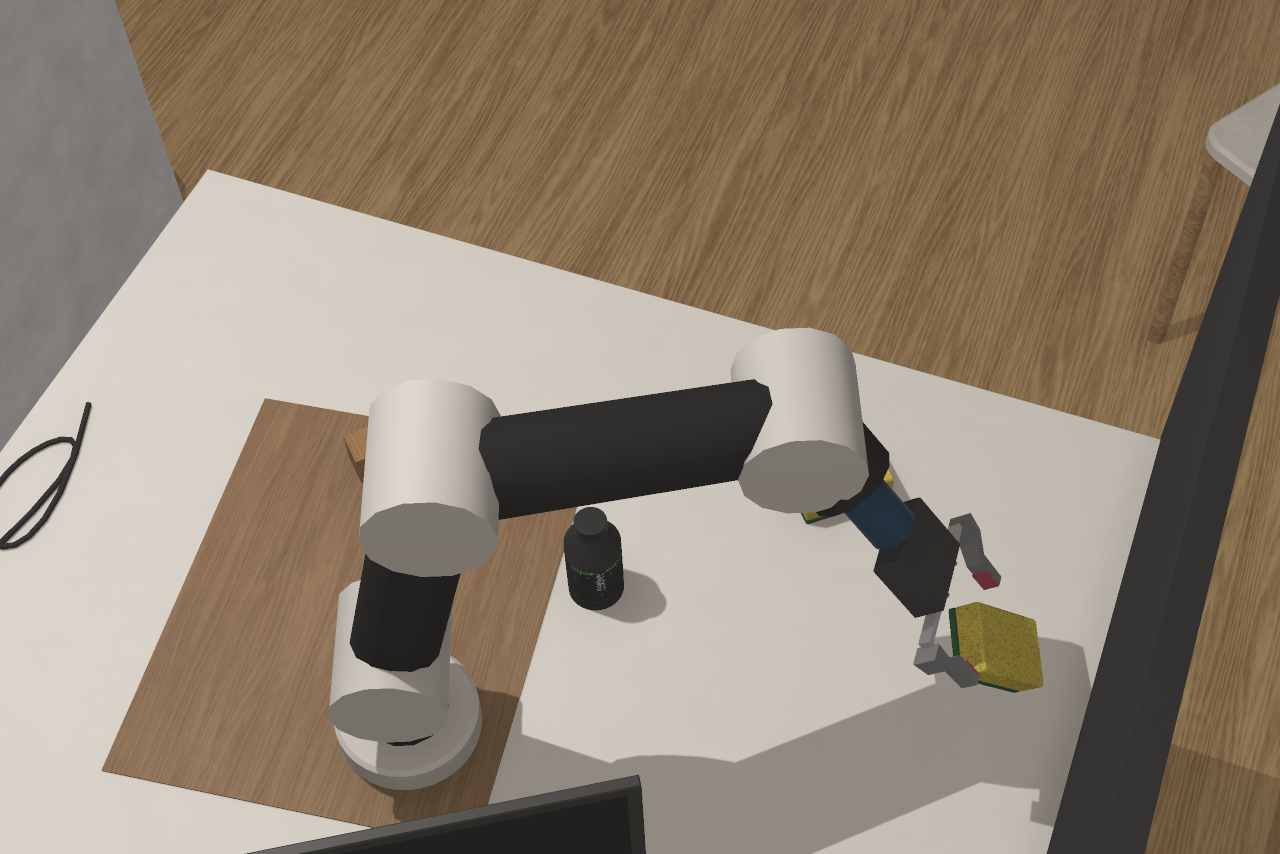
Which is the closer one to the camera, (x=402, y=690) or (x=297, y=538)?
(x=402, y=690)

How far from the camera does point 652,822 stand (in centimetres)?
152.9

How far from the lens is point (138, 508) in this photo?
1.736 metres

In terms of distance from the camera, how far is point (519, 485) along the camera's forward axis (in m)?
1.259

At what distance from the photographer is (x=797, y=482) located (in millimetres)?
1337

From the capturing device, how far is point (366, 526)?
48.31 inches

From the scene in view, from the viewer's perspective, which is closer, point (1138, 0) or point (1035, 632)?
point (1035, 632)

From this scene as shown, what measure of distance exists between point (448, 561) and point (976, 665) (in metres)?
0.455

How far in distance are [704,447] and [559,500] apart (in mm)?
114

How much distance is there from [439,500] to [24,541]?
68.5cm

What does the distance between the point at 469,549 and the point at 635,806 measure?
27.1 cm

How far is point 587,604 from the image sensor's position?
1.647 m

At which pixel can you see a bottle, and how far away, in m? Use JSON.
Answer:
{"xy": [593, 560], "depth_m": 1.589}

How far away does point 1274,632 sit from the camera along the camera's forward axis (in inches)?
102.47

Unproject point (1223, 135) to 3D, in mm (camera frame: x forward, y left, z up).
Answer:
(2562, -841, 420)

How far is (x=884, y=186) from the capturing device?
315.0 centimetres

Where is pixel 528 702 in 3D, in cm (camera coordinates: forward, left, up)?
(160.0, 10.0, -24.8)

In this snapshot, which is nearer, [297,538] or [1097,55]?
[297,538]
